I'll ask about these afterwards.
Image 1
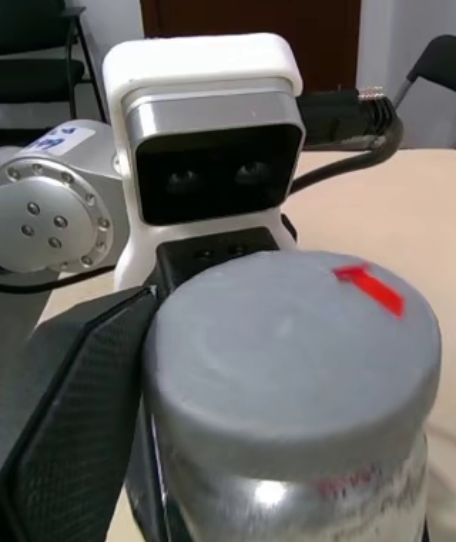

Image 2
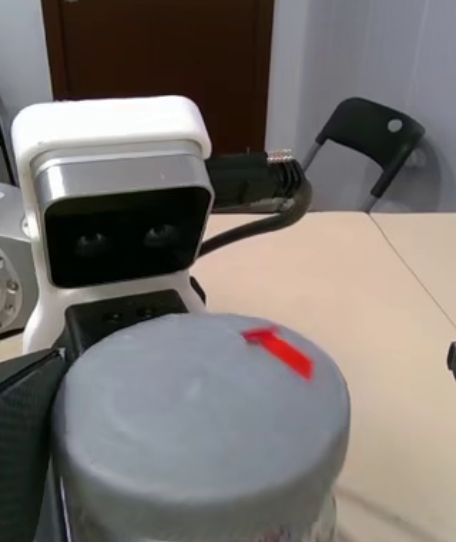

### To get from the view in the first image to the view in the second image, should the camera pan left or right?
right

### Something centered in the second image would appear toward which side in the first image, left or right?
right

